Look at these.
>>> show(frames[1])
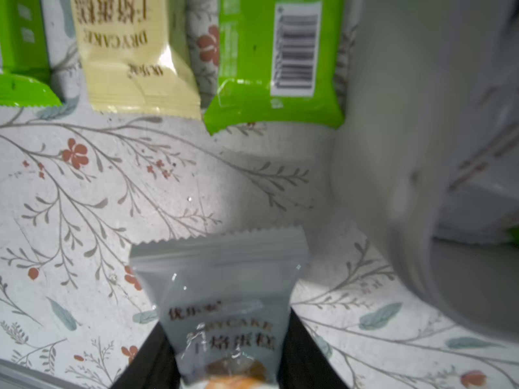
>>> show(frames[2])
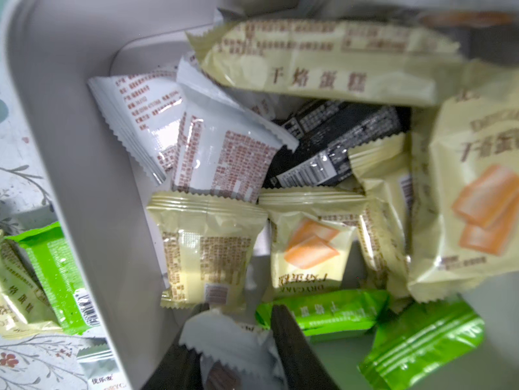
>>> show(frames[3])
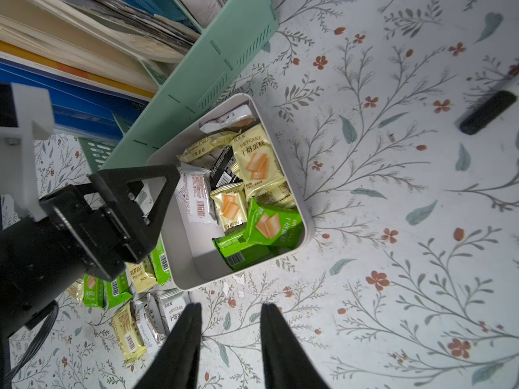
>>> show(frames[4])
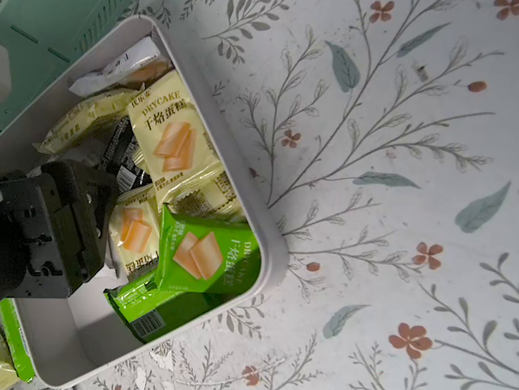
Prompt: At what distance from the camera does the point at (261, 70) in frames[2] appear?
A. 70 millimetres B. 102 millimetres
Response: A.

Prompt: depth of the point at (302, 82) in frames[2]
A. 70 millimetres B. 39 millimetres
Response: A.

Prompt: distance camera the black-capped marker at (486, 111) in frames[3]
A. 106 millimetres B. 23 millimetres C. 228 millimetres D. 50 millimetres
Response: C.

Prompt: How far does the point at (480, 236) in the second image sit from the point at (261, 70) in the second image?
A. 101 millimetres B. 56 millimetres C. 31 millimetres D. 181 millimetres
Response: A.

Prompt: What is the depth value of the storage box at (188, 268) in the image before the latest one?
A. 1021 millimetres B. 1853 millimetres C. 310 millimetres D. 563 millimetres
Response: C.

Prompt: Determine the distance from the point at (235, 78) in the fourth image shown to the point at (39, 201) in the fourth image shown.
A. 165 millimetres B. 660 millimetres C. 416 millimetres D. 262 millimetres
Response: A.

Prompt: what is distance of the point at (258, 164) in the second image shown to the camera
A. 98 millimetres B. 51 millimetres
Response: A.

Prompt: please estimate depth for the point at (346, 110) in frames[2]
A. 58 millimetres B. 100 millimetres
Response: B.

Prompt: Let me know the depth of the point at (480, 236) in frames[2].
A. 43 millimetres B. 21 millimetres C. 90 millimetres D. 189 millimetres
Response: C.

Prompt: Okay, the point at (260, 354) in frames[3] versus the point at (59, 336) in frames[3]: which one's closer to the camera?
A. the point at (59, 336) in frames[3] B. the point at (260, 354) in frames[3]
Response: B.

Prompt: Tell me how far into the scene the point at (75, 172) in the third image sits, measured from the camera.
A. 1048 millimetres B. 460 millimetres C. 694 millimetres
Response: B.

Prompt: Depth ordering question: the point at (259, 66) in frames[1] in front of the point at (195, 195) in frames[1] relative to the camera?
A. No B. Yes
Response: B.

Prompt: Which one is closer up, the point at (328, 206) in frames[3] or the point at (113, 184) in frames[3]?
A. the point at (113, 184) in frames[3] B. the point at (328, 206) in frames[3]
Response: A.

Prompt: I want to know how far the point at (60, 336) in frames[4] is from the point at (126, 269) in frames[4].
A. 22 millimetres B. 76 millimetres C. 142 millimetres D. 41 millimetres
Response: B.

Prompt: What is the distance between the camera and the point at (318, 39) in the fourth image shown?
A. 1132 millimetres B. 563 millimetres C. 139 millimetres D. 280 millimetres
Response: D.

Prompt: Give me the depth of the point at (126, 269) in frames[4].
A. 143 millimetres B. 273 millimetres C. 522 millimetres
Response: B.

